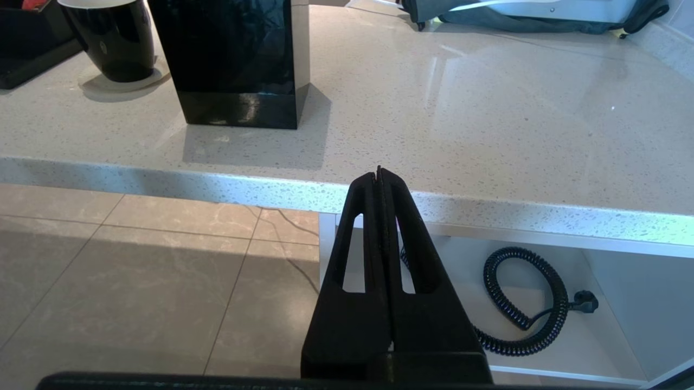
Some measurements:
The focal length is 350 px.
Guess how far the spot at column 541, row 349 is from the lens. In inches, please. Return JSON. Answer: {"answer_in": 20.4}
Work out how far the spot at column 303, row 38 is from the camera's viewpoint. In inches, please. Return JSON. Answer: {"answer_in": 14.3}
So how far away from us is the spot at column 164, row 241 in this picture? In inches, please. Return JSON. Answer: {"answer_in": 46.8}
